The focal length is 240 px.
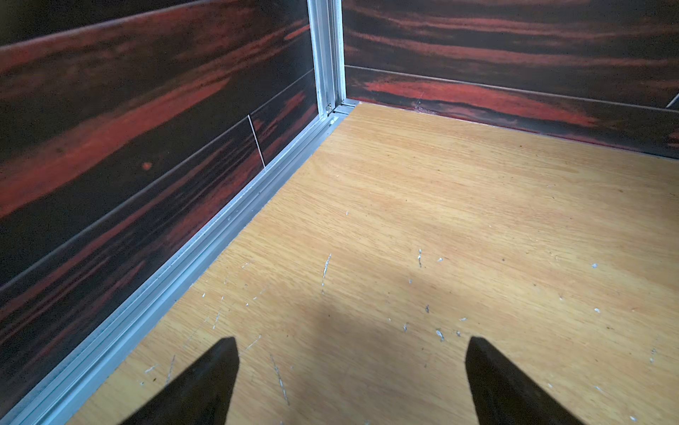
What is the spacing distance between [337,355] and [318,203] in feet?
0.483

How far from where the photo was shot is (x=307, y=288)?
0.666ft

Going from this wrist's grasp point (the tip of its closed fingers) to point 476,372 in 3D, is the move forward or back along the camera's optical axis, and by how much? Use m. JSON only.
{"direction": "back", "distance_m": 0.021}

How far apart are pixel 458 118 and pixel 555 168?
158 mm

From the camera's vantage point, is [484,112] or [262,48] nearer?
[262,48]

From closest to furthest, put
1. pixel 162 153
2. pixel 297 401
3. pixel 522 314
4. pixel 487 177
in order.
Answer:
pixel 297 401
pixel 522 314
pixel 162 153
pixel 487 177

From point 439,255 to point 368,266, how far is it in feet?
0.218

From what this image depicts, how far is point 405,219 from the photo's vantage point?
0.249m

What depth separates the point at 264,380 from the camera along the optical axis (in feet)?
0.530

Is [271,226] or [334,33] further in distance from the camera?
[334,33]

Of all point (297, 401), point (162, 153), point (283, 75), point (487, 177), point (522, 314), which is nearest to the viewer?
point (297, 401)

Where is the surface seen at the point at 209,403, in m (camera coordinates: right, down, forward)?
(-0.046, 0.058, 0.078)

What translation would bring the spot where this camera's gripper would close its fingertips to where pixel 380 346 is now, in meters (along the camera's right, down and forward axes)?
(0.024, 0.039, 0.077)

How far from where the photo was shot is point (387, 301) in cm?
19.3

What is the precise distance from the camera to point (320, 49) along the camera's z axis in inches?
15.68

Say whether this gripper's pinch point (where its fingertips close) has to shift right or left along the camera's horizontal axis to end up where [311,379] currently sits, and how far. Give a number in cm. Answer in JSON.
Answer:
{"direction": "left", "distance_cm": 2.4}

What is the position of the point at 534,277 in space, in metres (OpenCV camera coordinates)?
(0.159, 0.049, 0.202)

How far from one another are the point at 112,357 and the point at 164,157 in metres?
0.176

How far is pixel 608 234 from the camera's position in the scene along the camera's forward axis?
22.7cm

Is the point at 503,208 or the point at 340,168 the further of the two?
the point at 340,168

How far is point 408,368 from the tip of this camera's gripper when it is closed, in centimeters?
9.3

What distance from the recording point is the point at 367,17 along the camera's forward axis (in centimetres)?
35.2

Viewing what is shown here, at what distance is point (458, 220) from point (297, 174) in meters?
0.193

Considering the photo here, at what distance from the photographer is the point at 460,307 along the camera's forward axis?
18.8 centimetres

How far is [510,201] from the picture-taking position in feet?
0.850

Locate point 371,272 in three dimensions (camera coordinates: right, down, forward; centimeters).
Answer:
(2.1, 4.8, 21.0)

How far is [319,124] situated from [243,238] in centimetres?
26.1
